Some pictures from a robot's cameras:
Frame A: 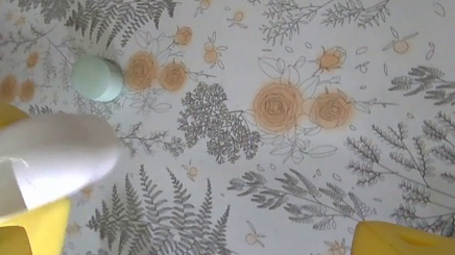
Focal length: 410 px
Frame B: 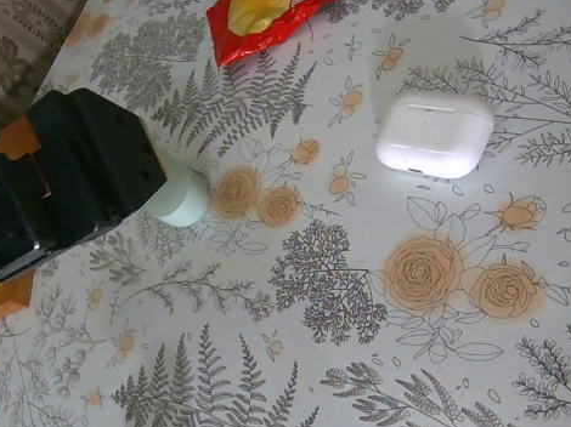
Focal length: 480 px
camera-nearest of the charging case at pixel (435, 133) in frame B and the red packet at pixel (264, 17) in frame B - The charging case
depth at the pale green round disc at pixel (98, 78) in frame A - 39.9cm
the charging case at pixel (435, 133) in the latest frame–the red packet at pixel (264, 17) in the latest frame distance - 18.5cm
